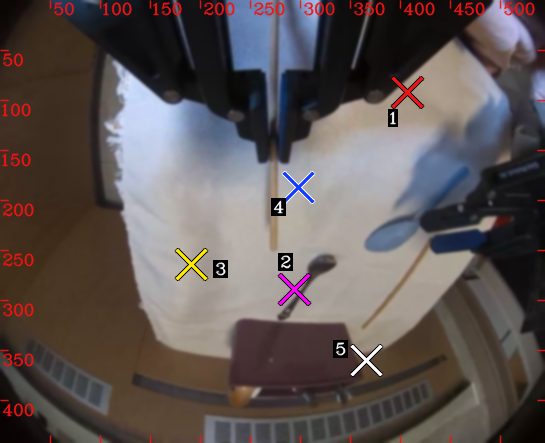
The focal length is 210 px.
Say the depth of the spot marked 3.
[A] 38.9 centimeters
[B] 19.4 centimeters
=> B
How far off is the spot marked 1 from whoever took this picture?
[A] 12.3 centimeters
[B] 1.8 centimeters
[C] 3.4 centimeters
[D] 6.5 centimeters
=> A
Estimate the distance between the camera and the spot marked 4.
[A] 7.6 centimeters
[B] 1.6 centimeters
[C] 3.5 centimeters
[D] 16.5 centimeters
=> D
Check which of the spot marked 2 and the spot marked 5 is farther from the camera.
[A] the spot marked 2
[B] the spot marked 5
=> B
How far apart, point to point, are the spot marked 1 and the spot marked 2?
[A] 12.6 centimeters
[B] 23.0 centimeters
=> B
